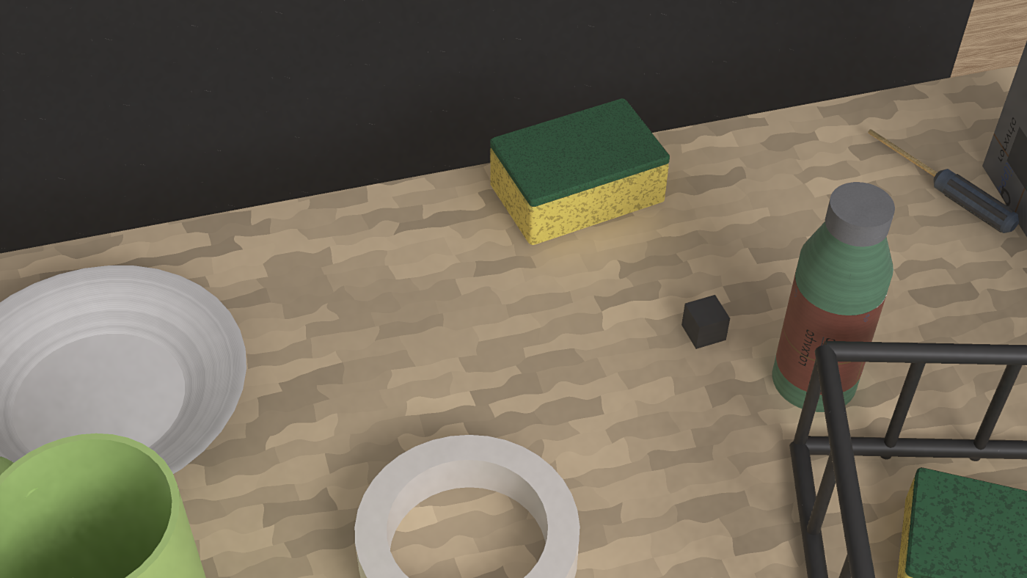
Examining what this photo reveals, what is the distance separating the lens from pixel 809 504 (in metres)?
0.677

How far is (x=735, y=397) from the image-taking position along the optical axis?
73.5 cm

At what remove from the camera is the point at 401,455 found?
0.679 m

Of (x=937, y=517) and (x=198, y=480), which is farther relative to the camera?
(x=198, y=480)

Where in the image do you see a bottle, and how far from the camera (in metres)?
(836, 289), 0.660 metres

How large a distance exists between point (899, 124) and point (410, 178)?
0.313m

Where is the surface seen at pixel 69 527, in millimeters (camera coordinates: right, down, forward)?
(-195, 105, 610)

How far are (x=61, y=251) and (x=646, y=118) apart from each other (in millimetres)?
458

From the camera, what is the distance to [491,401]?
2.399 feet

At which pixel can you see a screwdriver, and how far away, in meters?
(965, 194), 0.821 meters

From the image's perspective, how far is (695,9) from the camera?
0.992 m

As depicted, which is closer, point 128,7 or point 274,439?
point 274,439

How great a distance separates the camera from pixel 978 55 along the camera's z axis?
2407 mm

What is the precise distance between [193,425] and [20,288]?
155 millimetres

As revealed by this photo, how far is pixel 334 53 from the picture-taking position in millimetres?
933

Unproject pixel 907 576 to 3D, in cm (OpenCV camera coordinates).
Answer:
(18.2, 13.3, 64.0)

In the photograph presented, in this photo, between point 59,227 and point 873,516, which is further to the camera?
point 59,227

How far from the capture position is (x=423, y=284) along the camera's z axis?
0.787 metres

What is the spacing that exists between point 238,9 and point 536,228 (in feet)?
0.837
